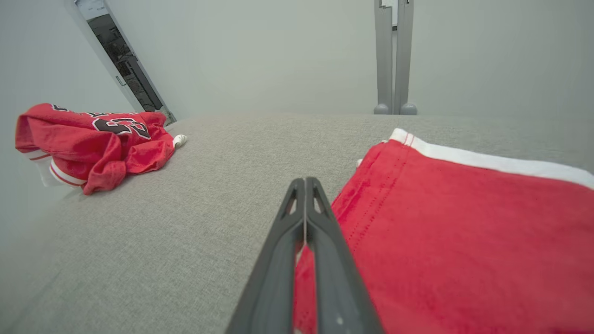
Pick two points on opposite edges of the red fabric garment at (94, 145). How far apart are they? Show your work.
Physical span ≈ 12.6 cm
Edges: (90, 193), (97, 113)
Span in pixels = √((97 − 90)² + (193 − 113)²) = 80 px
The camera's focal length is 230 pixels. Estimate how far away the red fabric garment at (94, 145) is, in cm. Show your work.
Distance = focal length × physical span ÷ span in pixels = 230 × 12.6 ÷ 80 = 36.2 cm
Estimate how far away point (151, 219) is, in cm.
25.8
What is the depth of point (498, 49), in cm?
44.8
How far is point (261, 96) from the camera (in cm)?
79.4
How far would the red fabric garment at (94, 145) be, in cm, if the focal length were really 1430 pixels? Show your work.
Distance = focal length × physical span ÷ span in pixels = 1430 × 12.6 ÷ 80 = 225.2 cm
